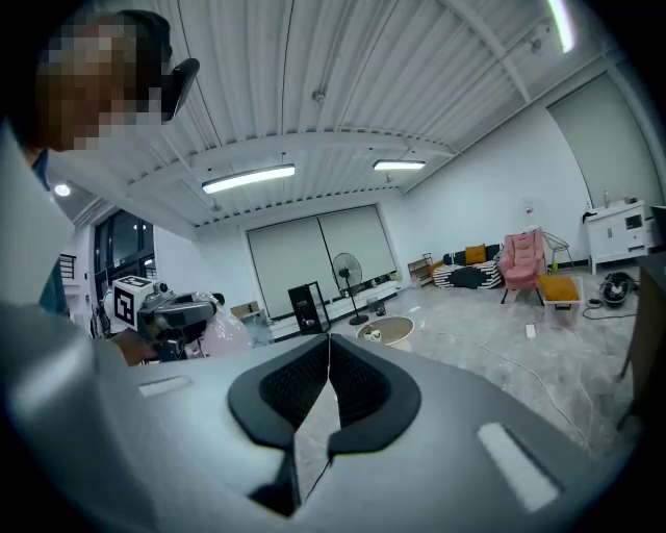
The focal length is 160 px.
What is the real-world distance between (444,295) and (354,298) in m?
2.112

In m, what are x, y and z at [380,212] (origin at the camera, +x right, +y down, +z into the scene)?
(1.440, -1.466, 4.404)

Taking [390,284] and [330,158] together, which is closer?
[330,158]

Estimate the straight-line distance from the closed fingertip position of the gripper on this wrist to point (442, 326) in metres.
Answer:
2.456

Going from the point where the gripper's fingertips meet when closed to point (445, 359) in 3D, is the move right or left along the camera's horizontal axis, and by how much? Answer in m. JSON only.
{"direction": "right", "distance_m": 1.161}

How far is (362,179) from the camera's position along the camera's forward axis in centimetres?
346.3

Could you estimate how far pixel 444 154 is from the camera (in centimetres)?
250.8

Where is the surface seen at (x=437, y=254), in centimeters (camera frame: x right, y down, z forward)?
(302.4, -23.9, 400.0)

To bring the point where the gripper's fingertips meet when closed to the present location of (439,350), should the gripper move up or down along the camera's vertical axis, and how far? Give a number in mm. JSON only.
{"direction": "down", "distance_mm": 912}

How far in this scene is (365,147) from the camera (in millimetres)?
2023

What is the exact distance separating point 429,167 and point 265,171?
12.665 ft

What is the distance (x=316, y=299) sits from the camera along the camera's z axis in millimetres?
3388

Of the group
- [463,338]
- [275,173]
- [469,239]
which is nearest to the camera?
[463,338]

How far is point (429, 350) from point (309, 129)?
119.72 inches

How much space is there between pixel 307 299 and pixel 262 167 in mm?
2502

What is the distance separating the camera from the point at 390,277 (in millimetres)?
4304

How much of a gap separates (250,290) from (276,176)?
2579mm

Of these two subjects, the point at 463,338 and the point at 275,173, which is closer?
the point at 463,338

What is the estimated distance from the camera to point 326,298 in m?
3.916

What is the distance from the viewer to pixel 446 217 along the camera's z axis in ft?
11.258

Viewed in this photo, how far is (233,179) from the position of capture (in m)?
1.618

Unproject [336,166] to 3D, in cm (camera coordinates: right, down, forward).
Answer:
(10.2, -179.8, 266.7)

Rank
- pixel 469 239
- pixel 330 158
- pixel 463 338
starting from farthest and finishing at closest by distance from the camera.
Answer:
pixel 469 239 > pixel 330 158 > pixel 463 338

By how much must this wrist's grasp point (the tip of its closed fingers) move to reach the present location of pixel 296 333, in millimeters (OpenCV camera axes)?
(-794, 1564, 3286)

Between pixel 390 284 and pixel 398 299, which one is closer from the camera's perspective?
pixel 398 299

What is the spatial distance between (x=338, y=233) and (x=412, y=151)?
257.5cm

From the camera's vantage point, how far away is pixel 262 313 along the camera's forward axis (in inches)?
118.03
